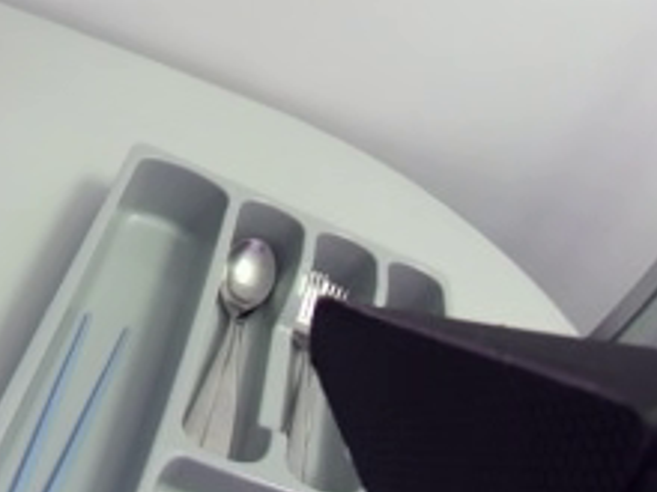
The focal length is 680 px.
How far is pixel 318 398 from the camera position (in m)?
0.483

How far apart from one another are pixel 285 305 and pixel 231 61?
1.245 feet

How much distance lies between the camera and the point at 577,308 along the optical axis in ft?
3.390

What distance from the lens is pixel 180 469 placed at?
35.4 cm

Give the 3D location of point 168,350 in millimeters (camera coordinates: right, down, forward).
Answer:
(-102, 70, 438)

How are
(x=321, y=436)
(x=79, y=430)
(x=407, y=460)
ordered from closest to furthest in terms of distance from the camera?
(x=407, y=460) < (x=79, y=430) < (x=321, y=436)

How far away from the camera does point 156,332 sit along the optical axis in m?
0.455

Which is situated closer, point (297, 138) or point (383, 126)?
point (297, 138)

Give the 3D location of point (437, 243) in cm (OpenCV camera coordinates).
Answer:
(11.8, -0.1, 73.0)

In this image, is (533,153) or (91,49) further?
(533,153)

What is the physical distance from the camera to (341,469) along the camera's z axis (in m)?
0.420

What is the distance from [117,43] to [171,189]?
31.3cm

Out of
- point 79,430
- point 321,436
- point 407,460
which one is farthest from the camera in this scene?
point 321,436

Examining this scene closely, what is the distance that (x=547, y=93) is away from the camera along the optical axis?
2.629ft

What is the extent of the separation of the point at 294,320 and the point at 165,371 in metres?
0.111

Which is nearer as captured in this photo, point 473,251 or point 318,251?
point 318,251

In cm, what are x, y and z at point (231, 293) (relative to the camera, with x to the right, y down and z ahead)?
(-7.1, 3.5, 49.9)

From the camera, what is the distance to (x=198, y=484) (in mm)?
361

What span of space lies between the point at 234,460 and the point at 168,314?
12.5cm

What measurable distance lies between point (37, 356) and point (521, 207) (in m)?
0.713

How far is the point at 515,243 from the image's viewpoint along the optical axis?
0.945m

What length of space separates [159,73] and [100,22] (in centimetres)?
10.0

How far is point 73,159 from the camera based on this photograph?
1.777 ft
